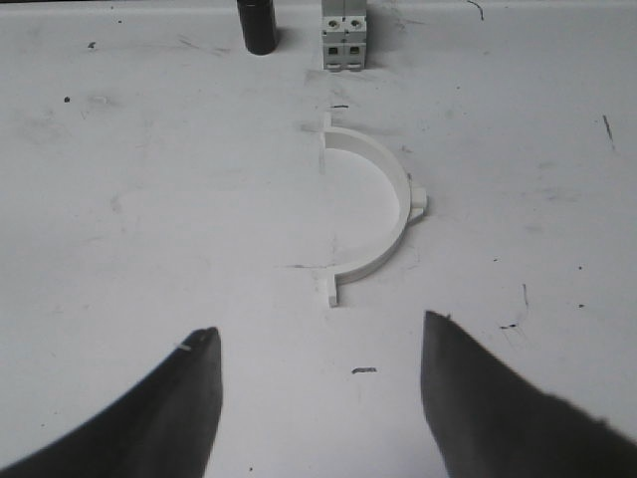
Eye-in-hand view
How far back from the spot at pixel (98, 447) is the spot at pixel (540, 16) along the optical axis in millimetres? A rough figure will do.
375

How far back from the spot at pixel (473, 237) is the spot at pixel (328, 52) along the optical axis in millimetres? A rough figure will do.
59

